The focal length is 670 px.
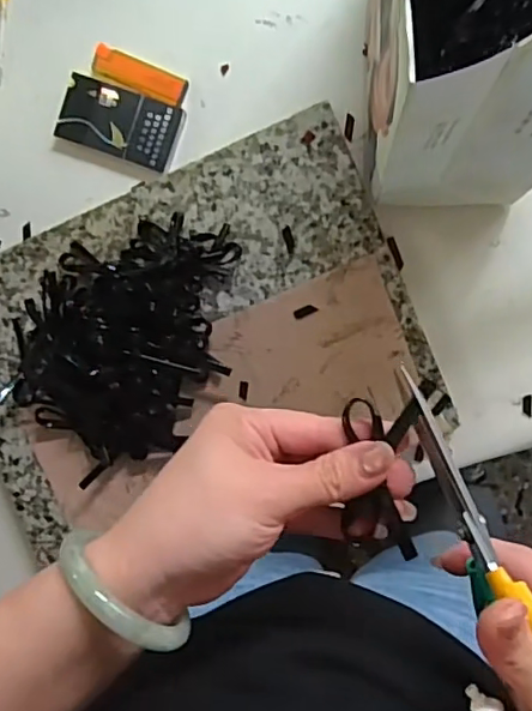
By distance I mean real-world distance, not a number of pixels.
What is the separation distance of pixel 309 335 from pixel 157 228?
151mm

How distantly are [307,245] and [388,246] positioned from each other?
6.7 cm

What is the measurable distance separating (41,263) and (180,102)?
17.6 centimetres

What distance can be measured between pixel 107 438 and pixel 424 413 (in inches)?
12.60

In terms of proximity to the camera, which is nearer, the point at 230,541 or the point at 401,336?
the point at 230,541

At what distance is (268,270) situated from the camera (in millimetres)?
542

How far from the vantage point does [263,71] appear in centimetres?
56.0

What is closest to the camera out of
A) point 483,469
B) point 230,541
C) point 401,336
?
point 230,541

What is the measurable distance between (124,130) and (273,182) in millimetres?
135

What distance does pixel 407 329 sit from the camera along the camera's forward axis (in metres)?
0.527

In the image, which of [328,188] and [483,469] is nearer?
[328,188]

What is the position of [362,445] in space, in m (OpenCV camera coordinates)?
(0.042, 0.039, 0.291)

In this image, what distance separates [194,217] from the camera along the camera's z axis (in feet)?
1.793

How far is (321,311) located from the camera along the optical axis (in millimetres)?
536

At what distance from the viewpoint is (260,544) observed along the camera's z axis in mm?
279

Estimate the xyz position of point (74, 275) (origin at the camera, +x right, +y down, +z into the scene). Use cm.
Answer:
(-15.4, -6.5, 54.8)

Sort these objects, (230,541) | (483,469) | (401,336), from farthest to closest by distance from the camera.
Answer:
(483,469)
(401,336)
(230,541)

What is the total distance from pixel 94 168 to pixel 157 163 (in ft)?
0.191

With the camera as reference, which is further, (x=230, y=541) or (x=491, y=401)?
(x=491, y=401)

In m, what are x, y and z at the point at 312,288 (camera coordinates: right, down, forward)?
(0.037, -0.054, 0.536)

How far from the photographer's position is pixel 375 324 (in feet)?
1.742

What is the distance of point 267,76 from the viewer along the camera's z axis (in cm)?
56.0

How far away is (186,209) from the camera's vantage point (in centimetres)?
54.7
